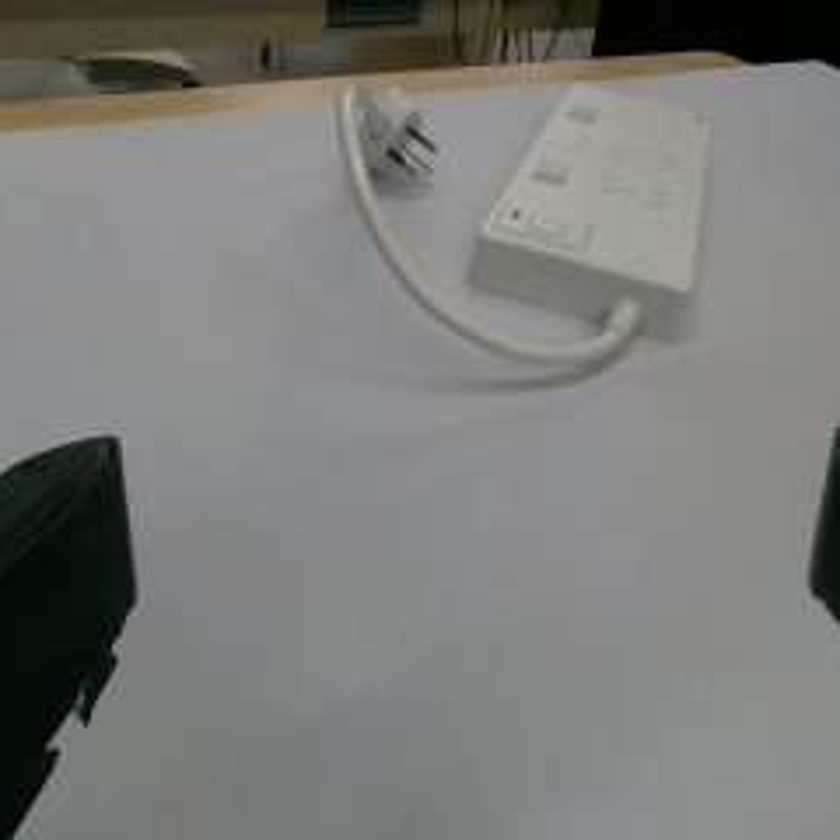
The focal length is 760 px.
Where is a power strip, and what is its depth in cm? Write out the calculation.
Position in the image: (589, 236)
Edges: (511, 181), (697, 230)
Apparent size = sqrt((697 - 511)^2 + (230 - 181)^2) = 192 px
True size ≈ 8.4 cm
Depth = focal length * true size / apparent size = 760 * 8.4 / 192 = 33.2 cm
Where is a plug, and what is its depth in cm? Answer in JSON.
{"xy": [390, 127], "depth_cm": 35.8}
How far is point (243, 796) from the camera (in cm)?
16.2
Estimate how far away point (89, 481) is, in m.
0.080
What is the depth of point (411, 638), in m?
0.195
